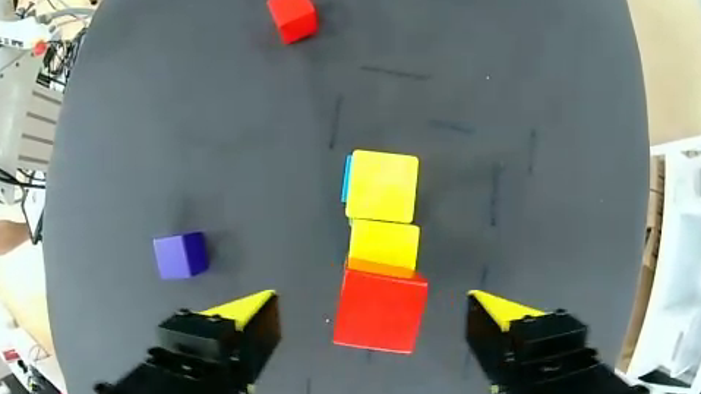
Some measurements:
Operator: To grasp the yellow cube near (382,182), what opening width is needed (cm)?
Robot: 3.0
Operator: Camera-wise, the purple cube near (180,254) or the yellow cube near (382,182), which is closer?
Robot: yellow cube
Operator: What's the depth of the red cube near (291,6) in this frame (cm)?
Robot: 19.7
